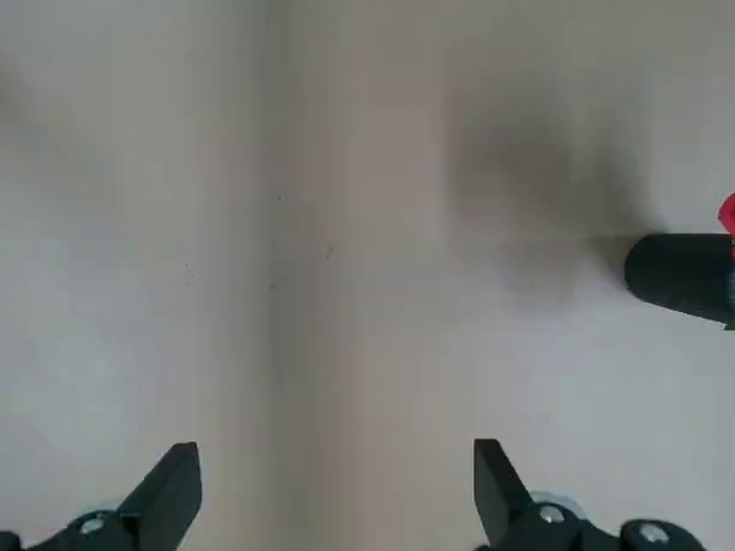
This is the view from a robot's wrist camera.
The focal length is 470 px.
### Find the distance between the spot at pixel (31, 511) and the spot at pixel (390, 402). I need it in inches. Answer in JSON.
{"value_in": 21.4}

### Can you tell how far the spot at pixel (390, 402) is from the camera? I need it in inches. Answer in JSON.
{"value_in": 25.7}

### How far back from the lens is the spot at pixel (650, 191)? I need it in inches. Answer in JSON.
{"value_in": 24.7}

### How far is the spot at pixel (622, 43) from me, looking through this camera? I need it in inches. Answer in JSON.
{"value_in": 24.0}

